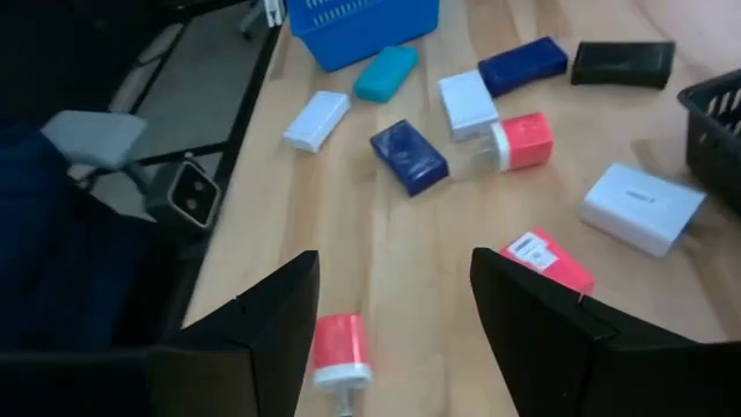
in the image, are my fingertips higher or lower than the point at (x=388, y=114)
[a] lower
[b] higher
[a]

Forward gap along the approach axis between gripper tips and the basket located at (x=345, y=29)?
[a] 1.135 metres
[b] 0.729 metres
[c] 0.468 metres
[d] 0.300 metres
[d]

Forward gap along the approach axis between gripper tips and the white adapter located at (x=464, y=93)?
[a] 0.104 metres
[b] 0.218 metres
[b]

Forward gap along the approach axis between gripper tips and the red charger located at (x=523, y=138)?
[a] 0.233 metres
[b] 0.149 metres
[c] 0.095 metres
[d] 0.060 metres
[b]

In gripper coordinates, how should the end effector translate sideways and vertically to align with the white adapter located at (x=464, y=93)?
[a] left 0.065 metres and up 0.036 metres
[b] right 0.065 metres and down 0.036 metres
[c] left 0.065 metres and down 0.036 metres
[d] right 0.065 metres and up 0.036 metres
[d]

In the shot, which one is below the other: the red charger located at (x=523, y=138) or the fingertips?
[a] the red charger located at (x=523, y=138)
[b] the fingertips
[b]

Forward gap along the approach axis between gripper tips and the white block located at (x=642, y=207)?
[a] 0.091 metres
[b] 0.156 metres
[a]

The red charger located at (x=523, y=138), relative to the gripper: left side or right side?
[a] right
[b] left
[a]

